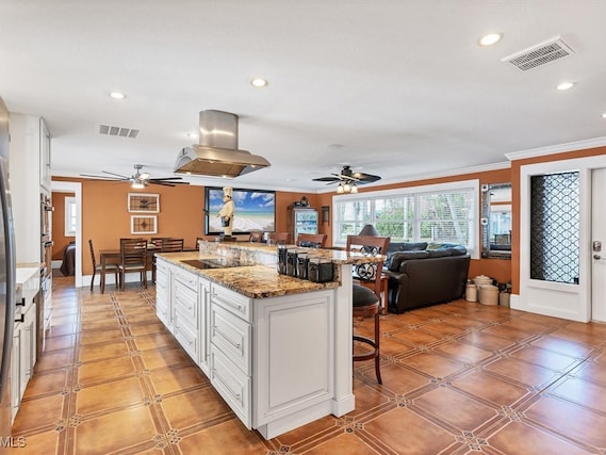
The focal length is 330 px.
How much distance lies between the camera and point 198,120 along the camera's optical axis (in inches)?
134

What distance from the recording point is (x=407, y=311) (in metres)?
4.78

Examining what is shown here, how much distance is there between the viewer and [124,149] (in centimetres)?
464

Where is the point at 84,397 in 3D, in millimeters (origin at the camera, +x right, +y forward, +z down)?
(-1589, 2338, 1239)

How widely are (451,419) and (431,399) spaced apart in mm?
247

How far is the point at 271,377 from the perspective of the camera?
1.90 m

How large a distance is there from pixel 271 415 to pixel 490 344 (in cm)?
268

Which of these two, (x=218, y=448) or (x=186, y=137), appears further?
(x=186, y=137)

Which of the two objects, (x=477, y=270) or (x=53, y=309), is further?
(x=477, y=270)

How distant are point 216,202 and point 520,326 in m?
6.53

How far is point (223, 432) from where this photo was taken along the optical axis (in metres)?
1.99

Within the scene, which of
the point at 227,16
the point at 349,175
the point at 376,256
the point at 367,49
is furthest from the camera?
the point at 349,175

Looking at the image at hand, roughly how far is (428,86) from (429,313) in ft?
10.6

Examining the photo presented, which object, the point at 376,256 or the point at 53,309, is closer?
the point at 376,256

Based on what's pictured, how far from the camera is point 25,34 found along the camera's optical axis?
1823mm

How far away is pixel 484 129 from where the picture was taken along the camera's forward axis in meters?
3.76

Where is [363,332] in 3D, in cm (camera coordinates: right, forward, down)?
(70, 384, 123)

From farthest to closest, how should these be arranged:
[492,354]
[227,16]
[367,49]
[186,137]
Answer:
1. [186,137]
2. [492,354]
3. [367,49]
4. [227,16]

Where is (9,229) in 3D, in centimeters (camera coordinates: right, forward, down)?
(-101, 109, 1)

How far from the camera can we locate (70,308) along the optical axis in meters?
4.78

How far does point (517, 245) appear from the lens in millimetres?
4934

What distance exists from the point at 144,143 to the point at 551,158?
18.1 ft

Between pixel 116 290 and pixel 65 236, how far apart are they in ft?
13.7
